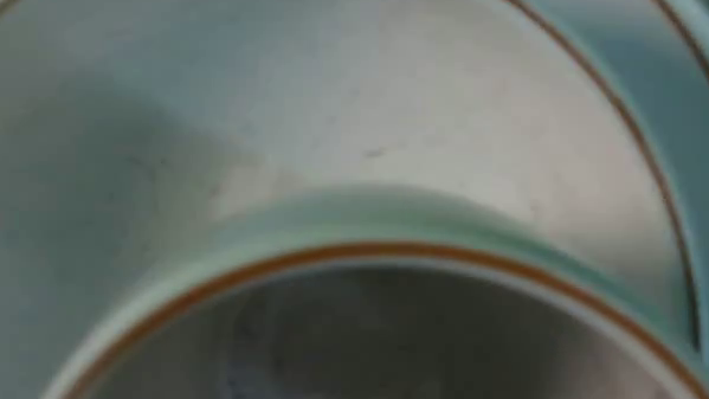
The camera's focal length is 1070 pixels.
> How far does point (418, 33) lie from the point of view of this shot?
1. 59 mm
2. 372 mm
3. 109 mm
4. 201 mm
4.
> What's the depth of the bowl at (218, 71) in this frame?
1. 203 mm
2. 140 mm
1.
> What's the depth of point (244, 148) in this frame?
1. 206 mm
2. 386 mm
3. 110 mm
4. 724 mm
1.
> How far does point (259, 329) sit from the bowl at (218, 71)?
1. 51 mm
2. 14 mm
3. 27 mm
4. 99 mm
1.
